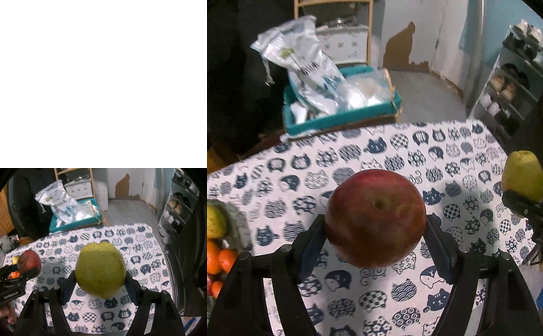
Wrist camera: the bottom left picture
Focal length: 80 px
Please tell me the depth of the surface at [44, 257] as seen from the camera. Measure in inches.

I'd estimate 12.0 inches.

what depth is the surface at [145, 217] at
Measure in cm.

About 98.0 centimetres from the camera.

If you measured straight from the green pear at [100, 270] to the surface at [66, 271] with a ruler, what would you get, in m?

Close to 0.246 metres.

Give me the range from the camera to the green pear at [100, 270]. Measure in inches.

The depth is 3.1 inches.

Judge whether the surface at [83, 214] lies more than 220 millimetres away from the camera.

Yep

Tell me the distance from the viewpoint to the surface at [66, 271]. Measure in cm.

Looks like 28.0 centimetres.

